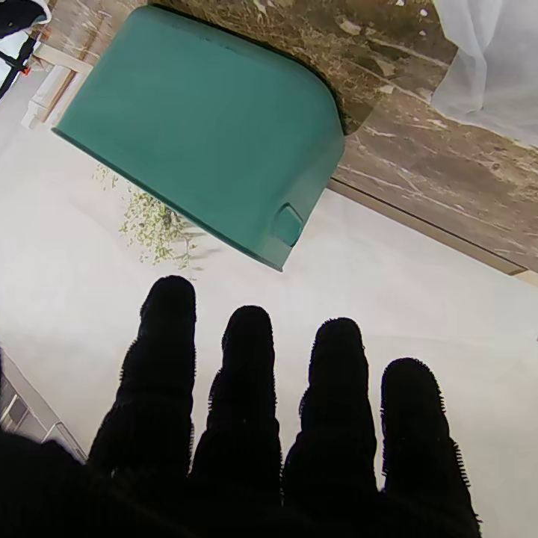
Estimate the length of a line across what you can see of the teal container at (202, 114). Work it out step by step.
Physical size ≈ 14.0 cm
Opposite edges: (165, 202), (264, 48)
Size in the image = sqrt((264 - 165)^2 + (202 - 48)^2) = 183 px
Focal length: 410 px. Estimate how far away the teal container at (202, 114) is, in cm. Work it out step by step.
Depth = focal length * physical size / size in the image = 410 * 14.0 / 183 = 31.4 cm
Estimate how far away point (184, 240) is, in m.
0.759
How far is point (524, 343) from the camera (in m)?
0.502
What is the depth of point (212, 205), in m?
0.311
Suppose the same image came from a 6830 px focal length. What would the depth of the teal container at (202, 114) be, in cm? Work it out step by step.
Depth = focal length * physical size / size in the image = 6830 * 14.0 / 183 = 522.5 cm
